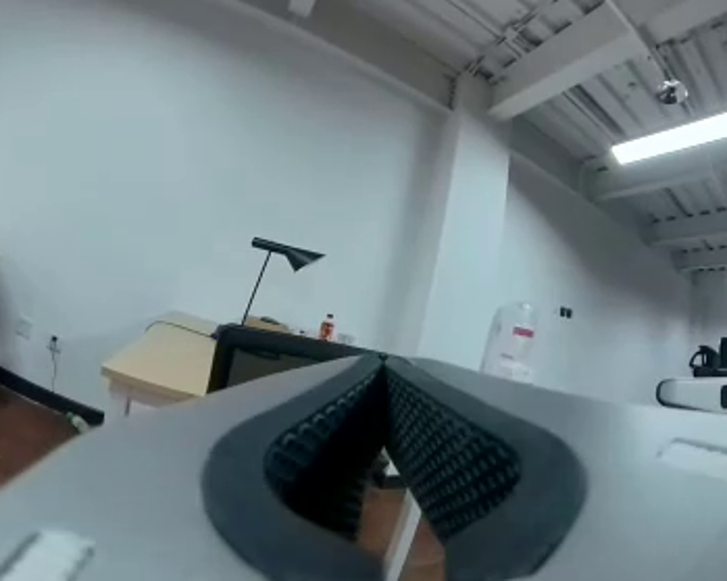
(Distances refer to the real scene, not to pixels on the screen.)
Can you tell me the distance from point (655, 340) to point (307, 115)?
19.995 ft

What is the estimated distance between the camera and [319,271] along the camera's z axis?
75.71 inches

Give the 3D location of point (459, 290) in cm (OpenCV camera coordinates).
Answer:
(62.5, 1.5, 203.4)

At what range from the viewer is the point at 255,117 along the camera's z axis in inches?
64.29

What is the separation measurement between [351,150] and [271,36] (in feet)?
3.19

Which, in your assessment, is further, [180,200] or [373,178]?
[373,178]

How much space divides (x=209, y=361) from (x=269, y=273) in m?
0.85

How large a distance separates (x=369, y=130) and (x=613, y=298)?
3708mm

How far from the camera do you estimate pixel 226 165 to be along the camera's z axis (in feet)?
5.31

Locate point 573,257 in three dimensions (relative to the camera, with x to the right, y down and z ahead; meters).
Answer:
(2.247, -0.249, 2.977)

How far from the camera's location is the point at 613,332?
3.48 m

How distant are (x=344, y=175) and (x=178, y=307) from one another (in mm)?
1261

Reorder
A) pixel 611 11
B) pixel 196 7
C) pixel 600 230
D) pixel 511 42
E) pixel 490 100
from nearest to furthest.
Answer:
1. pixel 611 11
2. pixel 196 7
3. pixel 511 42
4. pixel 490 100
5. pixel 600 230

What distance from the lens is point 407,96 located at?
201.6 cm

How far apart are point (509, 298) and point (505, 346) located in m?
0.46

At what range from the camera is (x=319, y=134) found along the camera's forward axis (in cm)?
180.3

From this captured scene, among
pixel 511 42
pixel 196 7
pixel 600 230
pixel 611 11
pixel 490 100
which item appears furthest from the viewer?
pixel 600 230

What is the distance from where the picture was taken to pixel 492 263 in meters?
2.15

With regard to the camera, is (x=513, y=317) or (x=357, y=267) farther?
(x=513, y=317)

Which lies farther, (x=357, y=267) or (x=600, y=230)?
(x=600, y=230)

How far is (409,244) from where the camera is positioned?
2151mm

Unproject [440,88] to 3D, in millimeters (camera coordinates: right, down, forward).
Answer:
(617, -1573, 2070)

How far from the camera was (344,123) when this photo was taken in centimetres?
185.5
